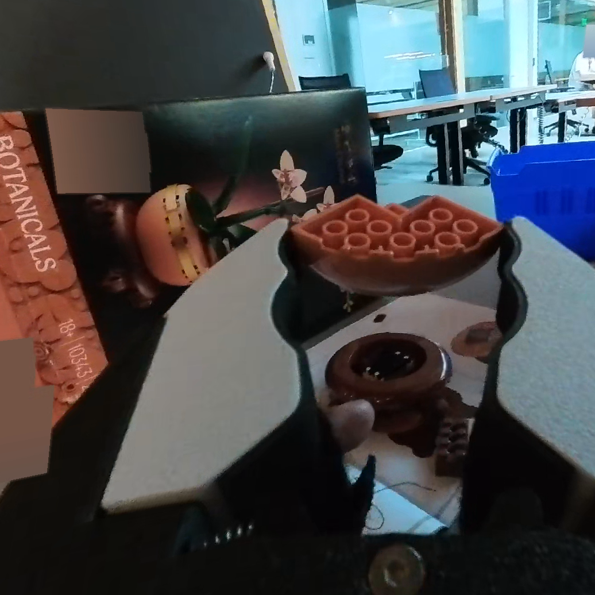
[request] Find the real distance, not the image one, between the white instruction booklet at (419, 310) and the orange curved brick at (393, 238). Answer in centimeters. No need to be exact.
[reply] About 30cm apart.
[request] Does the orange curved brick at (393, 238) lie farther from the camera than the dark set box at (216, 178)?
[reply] no
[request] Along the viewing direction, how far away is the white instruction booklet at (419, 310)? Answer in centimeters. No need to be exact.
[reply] Around 40cm.
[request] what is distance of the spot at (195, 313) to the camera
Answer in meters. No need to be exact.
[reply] That's 0.10m.
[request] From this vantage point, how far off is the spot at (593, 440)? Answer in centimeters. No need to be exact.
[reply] Depth: 6cm.
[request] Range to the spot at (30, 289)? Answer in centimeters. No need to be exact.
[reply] Around 26cm.
